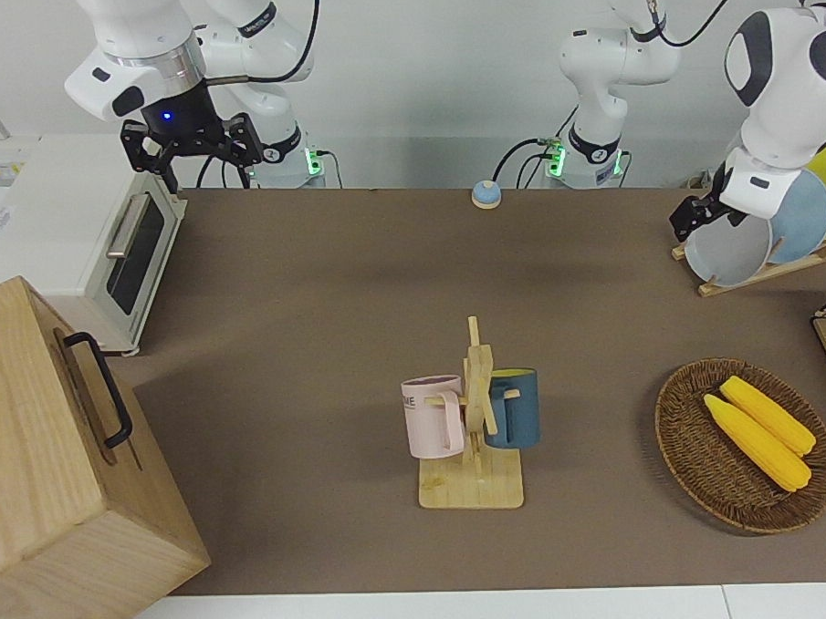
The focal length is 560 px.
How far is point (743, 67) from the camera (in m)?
0.65
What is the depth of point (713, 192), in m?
0.78
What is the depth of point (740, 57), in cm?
65.8
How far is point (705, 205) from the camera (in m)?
0.78
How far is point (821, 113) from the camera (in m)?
0.58
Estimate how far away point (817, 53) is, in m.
0.57
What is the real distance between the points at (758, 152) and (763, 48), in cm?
11.5
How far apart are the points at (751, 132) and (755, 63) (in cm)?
7.9
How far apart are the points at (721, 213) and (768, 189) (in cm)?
12.0
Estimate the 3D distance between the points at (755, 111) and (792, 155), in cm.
6.7
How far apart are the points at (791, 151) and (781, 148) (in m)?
0.01
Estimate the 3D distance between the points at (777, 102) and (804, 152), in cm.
7.7
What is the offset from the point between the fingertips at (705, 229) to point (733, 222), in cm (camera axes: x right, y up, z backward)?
4.4, 1.0, 0.2
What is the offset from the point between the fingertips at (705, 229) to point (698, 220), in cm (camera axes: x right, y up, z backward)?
-3.9, 0.6, 6.4
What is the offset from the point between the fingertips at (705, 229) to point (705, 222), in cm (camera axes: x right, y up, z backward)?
-3.3, 0.2, 7.0
